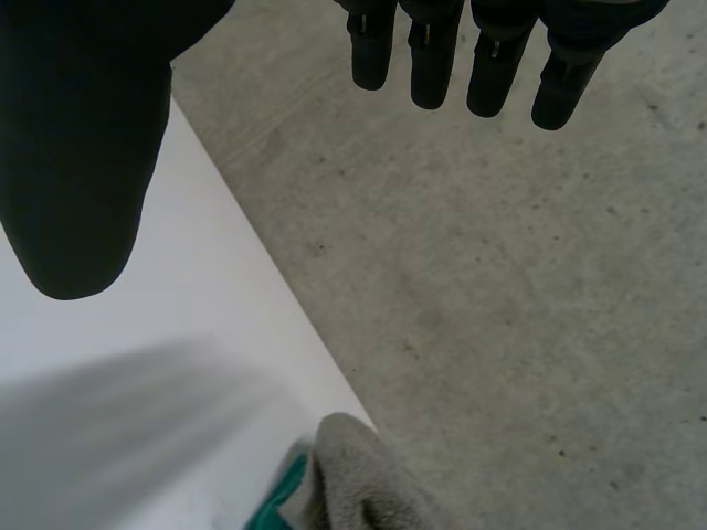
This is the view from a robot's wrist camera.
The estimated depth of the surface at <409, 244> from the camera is 25.5 in.
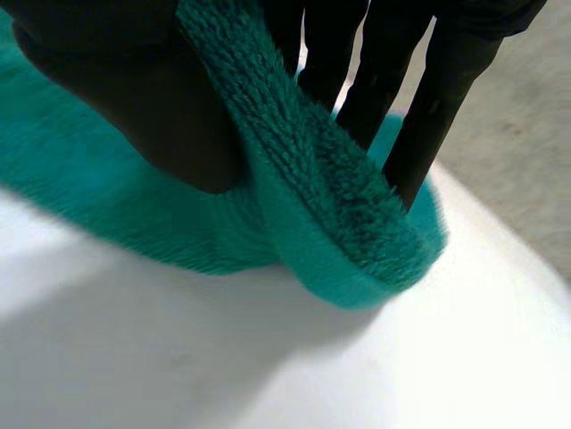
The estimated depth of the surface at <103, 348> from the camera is 4.3 in.
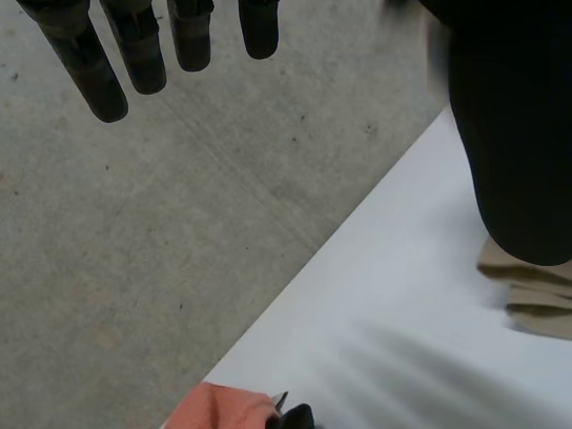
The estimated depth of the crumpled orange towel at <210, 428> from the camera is 14.4 in.
